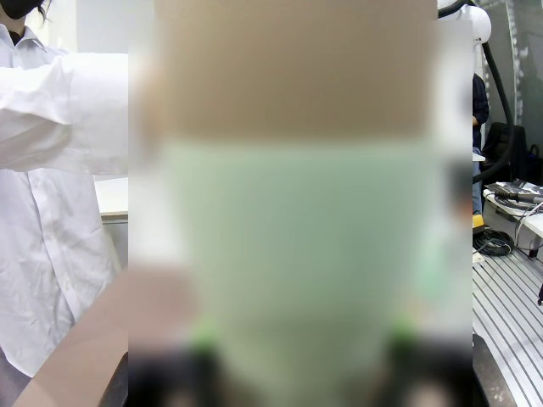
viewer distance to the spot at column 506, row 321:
20.0 inches
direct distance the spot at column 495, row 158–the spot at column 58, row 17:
142.3 inches
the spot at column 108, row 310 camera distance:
19.5 inches
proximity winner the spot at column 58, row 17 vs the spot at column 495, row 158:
the spot at column 58, row 17
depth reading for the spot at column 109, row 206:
45.8 inches
